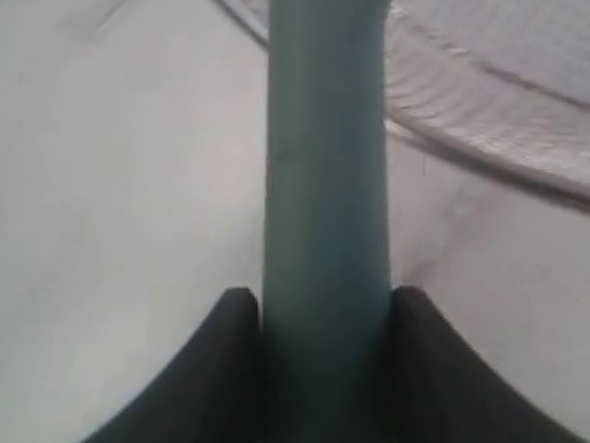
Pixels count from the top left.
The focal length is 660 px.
measured depth of the spot at pixel (406, 19):
24.1 cm
the spot at pixel (30, 43) depth (from camera):
30.3 cm
distance from camera to the spot at pixel (19, 315):
27.8 cm
deeper object, the spot at pixel (474, 404) vs the spot at pixel (282, 435):
The spot at pixel (282, 435)
spatial distance the spot at pixel (282, 435) to the spot at pixel (30, 43):
25.8 cm
estimated 3D distance, the spot at pixel (474, 404) to the spot at pixel (406, 19):
18.9 cm
